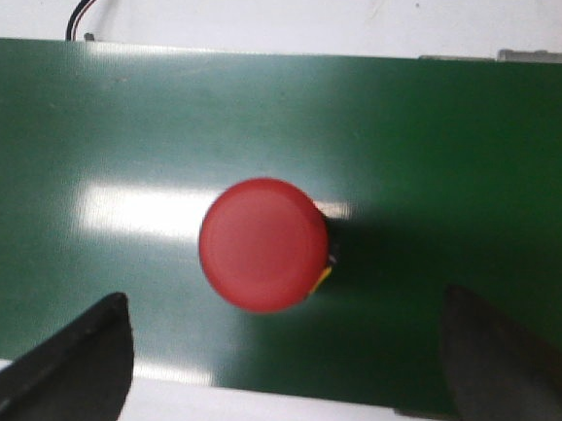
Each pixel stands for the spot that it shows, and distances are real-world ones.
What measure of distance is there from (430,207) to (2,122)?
202mm

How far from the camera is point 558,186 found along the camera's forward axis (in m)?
0.202

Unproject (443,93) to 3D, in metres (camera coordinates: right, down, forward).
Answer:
(0.071, -0.051, 0.209)

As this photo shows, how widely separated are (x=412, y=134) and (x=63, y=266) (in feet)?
0.552

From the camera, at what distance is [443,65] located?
21.0 cm

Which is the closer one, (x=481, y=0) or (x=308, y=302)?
(x=308, y=302)

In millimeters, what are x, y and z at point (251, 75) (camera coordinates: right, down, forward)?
(-14, -62, 218)

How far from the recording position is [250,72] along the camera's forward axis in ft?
0.717

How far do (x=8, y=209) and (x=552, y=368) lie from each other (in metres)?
0.227

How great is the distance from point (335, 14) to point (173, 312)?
7.77 inches

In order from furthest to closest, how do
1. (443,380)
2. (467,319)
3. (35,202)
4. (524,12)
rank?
(524,12)
(35,202)
(443,380)
(467,319)

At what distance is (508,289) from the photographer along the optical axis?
0.201 meters

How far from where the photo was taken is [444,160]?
207mm

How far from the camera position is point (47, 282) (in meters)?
0.222

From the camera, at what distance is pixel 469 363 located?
103mm

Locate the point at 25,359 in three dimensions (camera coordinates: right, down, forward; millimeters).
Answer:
(-45, 26, 86)

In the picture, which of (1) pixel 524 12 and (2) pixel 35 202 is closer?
(2) pixel 35 202

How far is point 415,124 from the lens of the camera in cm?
20.9

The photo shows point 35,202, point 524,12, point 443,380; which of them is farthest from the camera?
point 524,12

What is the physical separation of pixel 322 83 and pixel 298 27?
0.093m

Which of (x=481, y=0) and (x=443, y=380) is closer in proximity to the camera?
(x=443, y=380)

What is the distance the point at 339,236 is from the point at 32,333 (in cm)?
14.5

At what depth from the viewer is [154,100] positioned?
8.75 inches
